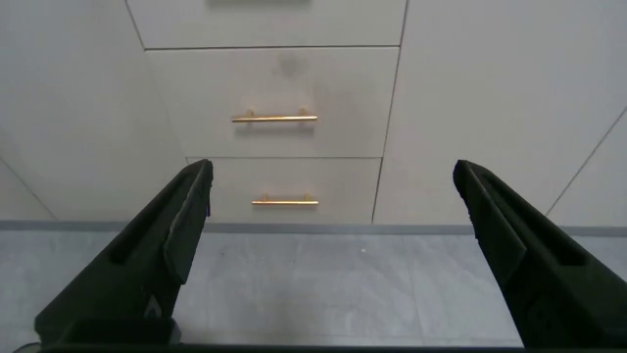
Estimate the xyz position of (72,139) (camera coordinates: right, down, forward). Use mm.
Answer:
(-503, -77, 668)

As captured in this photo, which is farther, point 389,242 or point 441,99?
point 389,242

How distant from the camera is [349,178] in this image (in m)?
0.732

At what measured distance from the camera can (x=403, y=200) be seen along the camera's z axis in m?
0.786

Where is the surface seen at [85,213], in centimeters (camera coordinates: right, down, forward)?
(-61.4, 10.0, 86.6)

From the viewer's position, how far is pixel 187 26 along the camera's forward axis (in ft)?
1.612

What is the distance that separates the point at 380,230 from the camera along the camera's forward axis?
85.8 centimetres

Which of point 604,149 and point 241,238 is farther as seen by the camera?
point 241,238

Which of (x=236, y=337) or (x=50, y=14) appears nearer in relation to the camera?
(x=50, y=14)

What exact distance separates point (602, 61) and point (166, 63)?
0.715 metres

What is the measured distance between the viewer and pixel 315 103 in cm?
58.6

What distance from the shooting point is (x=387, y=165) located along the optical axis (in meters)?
0.698

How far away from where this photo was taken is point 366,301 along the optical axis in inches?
29.07

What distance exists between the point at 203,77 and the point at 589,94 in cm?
67.6

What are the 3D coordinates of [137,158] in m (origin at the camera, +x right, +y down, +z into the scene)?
(-0.382, -0.040, 0.701)

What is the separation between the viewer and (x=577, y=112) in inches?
22.88

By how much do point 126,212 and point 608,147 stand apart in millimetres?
1125

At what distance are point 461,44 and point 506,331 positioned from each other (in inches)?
23.60

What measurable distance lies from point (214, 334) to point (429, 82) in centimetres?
67.9

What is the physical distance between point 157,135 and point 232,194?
0.726 feet

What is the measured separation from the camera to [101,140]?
0.668 metres
